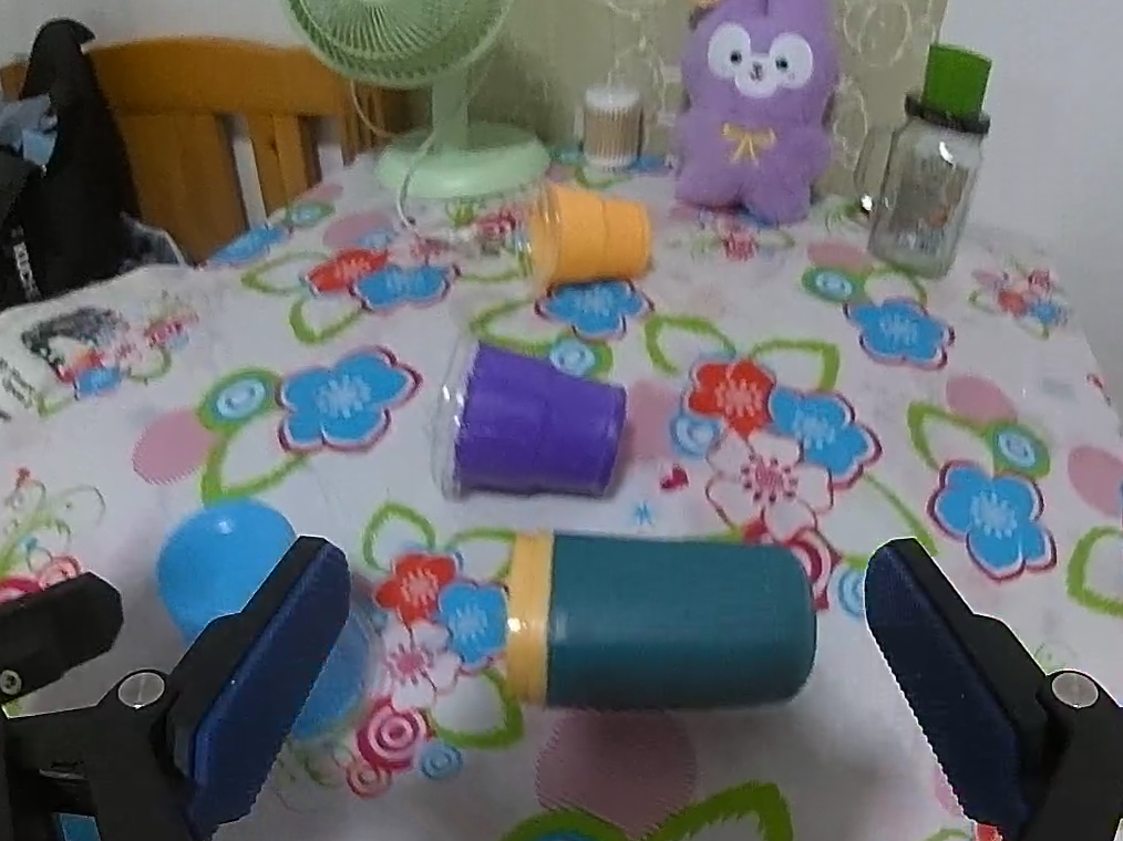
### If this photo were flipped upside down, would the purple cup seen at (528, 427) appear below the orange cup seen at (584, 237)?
no

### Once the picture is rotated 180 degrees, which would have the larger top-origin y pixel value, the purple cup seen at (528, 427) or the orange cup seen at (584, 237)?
the orange cup

